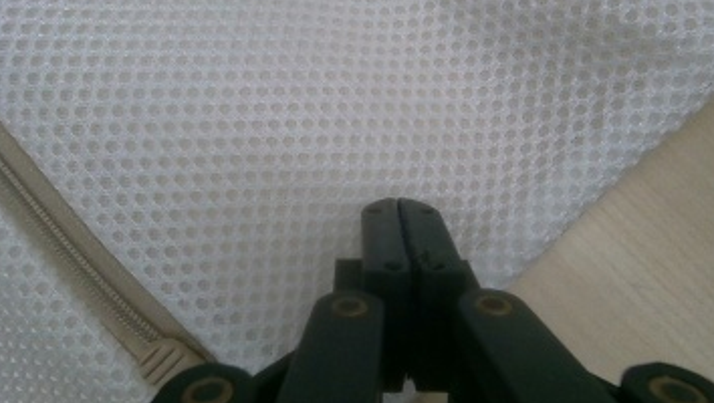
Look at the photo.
Could you tell me how far apart the point at (x=73, y=234) and the point at (x=247, y=111) really are in mm?
Answer:
49
Compute the depth of the point at (x=247, y=111) in camera coordinates. Give it in mm.
Answer:
105
Compare the point at (x=95, y=65) with the point at (x=73, y=234): which one is closer to the camera?
Answer:
point at (x=73, y=234)
Say the depth of the point at (x=257, y=168). Give it in mm.
Answer:
99
Any idea how far the point at (x=394, y=182) is from the point at (x=154, y=242) in mm?
Answer:
55
